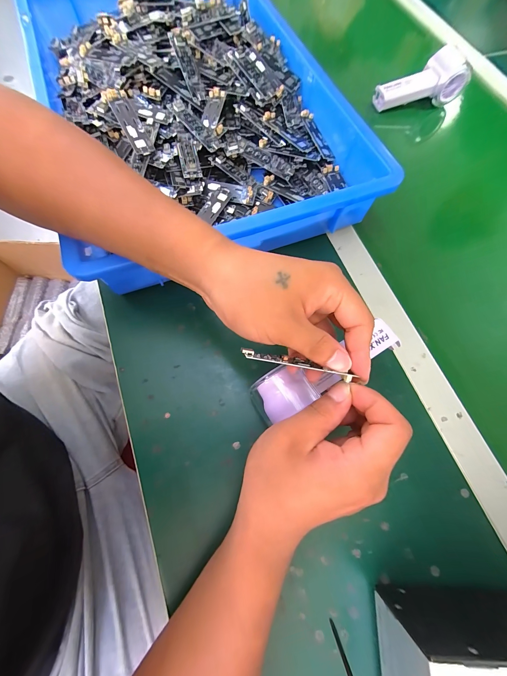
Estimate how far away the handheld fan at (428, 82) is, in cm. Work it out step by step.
Edge pixels: (378, 112), (466, 59)
Real size ≈ 17.2 cm
Size in the image = √((466 - 378)² + (112 - 59)²) = 103 px
Focal length ≈ 260 px
Depth = focal length · real size / size in the image = 260 · 17.2 / 103 = 43.4 cm
